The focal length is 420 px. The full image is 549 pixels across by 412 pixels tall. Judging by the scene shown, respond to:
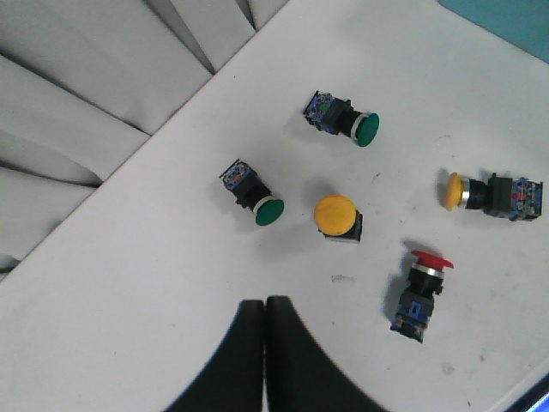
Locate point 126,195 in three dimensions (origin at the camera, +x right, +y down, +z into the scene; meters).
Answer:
(-0.191, 0.011, 0.543)

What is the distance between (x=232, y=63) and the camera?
54.8cm

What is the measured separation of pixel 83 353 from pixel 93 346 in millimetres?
16

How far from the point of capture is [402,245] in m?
0.429

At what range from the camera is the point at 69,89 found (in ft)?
1.402

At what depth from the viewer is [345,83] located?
49.4cm

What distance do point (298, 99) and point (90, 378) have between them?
40.9 cm

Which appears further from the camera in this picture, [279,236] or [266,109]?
[266,109]

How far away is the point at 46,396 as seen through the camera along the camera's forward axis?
0.505 meters

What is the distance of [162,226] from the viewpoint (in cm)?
51.7

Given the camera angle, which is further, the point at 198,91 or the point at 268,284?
the point at 198,91

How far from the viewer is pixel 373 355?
413 mm

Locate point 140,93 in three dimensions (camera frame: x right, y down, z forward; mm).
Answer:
(-155, -107, 486)

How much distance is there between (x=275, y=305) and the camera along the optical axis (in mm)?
104

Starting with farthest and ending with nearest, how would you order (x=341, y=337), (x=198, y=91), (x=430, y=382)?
(x=198, y=91) → (x=341, y=337) → (x=430, y=382)

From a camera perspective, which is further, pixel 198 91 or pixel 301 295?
pixel 198 91

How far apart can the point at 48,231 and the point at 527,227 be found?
21.98 inches

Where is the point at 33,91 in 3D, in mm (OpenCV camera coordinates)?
(-215, -85, 377)

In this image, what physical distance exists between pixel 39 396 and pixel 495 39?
663mm

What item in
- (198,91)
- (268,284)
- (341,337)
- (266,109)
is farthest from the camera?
(198,91)

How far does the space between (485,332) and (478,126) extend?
0.202 meters

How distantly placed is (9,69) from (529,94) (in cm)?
48.3

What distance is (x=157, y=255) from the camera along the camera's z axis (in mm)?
509
